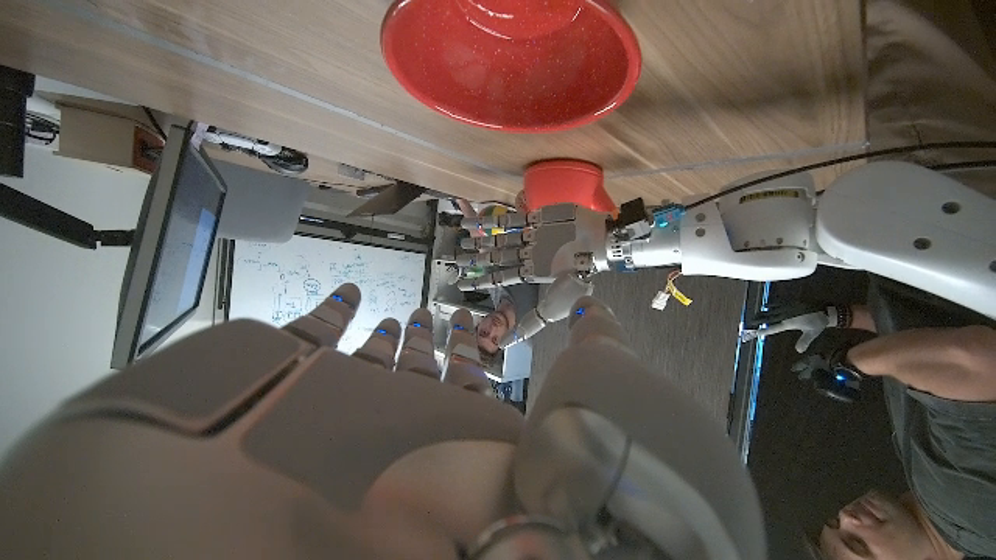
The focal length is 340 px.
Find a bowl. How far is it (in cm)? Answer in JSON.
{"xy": [511, 58], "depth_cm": 27.2}
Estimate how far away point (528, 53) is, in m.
0.268
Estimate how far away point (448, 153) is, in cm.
56.4
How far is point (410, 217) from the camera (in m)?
2.551
